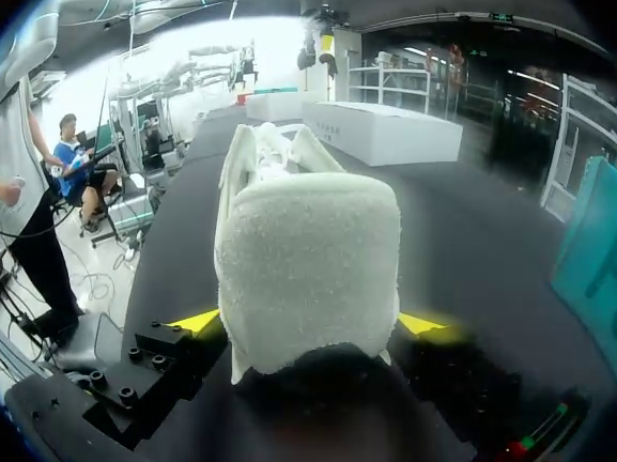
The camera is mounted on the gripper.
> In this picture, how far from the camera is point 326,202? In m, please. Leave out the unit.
0.067
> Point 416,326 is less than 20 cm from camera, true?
yes
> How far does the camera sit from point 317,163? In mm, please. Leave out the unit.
128
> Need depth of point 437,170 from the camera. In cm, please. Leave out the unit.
40.0
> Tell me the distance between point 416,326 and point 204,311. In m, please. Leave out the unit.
0.143
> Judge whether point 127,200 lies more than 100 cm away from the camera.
yes
